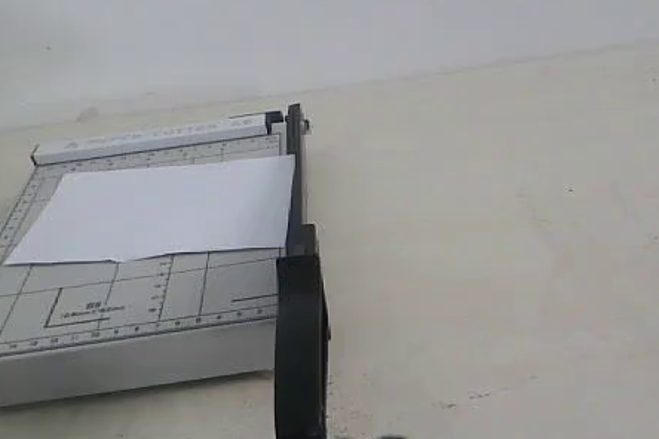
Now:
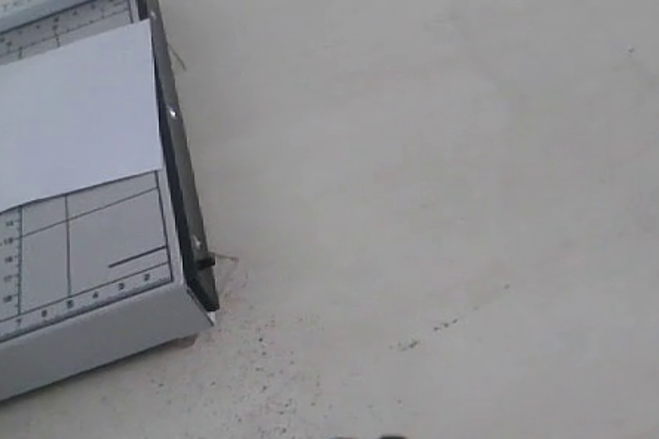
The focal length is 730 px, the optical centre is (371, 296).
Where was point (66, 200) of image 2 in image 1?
[208, 256]
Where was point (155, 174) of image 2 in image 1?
[279, 249]
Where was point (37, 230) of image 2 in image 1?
[183, 271]
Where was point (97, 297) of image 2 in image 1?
[220, 318]
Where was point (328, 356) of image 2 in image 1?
[382, 403]
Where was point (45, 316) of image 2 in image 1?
[178, 325]
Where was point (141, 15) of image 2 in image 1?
[289, 151]
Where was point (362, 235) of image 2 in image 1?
[424, 325]
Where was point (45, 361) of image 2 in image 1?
[165, 362]
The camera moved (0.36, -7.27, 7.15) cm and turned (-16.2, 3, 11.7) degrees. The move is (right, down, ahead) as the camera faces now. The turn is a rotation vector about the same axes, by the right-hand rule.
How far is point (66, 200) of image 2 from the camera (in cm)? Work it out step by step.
Match in image 1: (208, 256)
Lens distortion: small
Without the rotation = (208, 256) rotated by (16.2, -3, -11.7) degrees = (131, 81)
Shift in y = 81 - 200 = -119 px
Pixels from centre = 81 - 296 = -215 px
Depth = (focal length · move down - pixels from centre · move ahead) / shift = (730 · (-7.27) - (-215) · 7.15) / (-119) = (-5307.1 - (-1537.25)) / (-119) = -3769.85 / (-119) = 31.7 cm
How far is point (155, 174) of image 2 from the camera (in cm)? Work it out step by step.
Match in image 1: (279, 249)
Lens distortion: small
Without the rotation = (279, 249) rotated by (16.2, -3, -11.7) degrees = (203, 58)
Shift in y = 58 - 174 = -116 px
Pixels from centre = 58 - 296 = -238 px
Depth = (focal length · move down - pixels from centre · move ahead) / shift = (730 · (-7.27) - (-238) · 7.15) / (-116) = (-5307.1 - (-1701.7)) / (-116) = -3605.4 / (-116) = 31.1 cm
